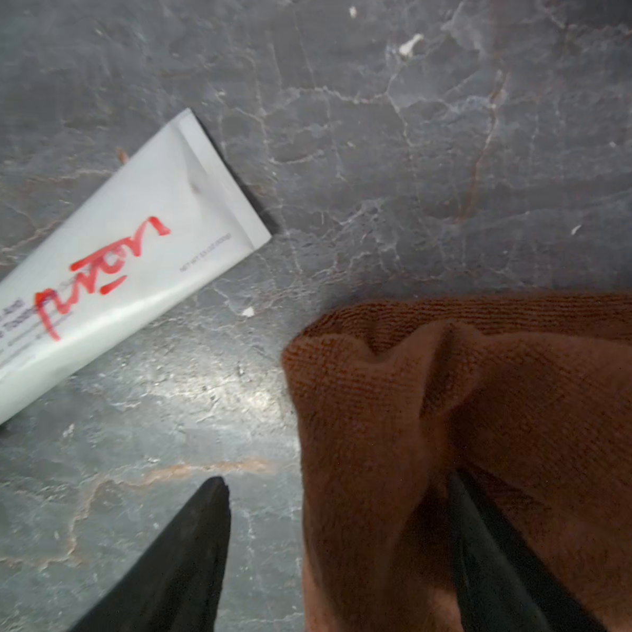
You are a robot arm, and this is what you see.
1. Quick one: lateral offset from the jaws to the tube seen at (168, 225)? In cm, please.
Left 6.0 centimeters.
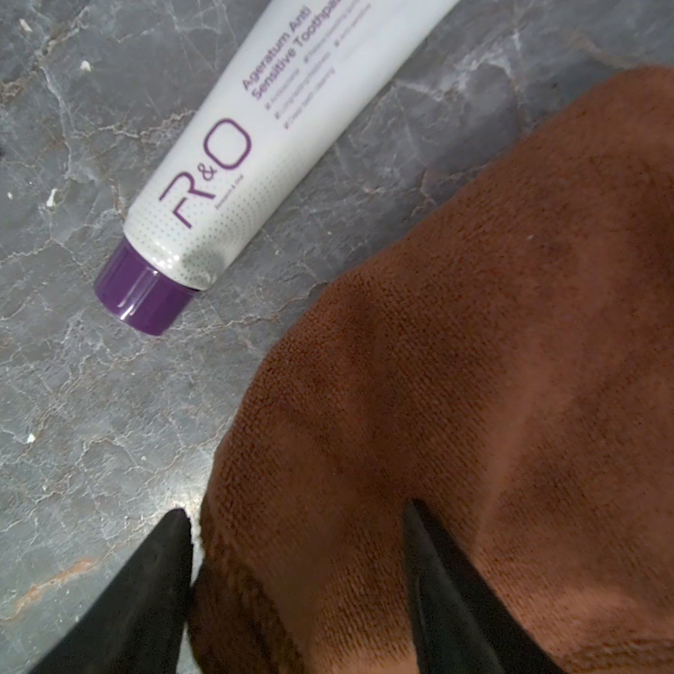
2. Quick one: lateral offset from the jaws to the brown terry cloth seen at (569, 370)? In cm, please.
Right 7.4 centimeters.
